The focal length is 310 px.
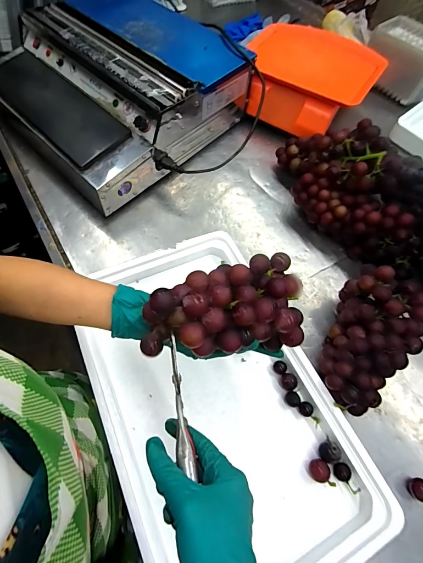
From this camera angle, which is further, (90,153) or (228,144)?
(228,144)

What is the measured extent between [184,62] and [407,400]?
761 millimetres

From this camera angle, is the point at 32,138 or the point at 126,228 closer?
the point at 126,228

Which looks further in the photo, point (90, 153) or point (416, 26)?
point (416, 26)

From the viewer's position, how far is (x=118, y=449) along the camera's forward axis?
40.8 cm

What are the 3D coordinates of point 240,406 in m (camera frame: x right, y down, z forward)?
(0.038, 0.182, 0.497)

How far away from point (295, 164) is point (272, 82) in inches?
8.51

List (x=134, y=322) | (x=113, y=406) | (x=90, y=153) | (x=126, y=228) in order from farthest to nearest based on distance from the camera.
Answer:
(x=126, y=228) > (x=90, y=153) > (x=113, y=406) > (x=134, y=322)

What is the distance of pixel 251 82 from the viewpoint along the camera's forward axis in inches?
28.00

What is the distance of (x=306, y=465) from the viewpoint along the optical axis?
0.485 m

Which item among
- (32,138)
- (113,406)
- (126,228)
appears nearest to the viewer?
(113,406)

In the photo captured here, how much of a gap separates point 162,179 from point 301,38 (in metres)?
0.479

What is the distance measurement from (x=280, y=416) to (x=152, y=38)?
793 millimetres

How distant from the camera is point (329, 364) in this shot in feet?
1.628

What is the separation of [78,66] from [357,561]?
95.9 centimetres

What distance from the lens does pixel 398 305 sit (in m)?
0.485

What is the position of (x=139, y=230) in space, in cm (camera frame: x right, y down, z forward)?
(-15.7, -11.3, 64.1)

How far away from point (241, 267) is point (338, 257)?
0.377 m

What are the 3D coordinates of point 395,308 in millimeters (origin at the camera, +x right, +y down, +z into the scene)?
(262, 33, 486)

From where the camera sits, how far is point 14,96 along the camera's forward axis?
63.5cm

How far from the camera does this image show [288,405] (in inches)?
20.25

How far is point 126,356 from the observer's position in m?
0.496

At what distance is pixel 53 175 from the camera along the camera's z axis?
692 mm
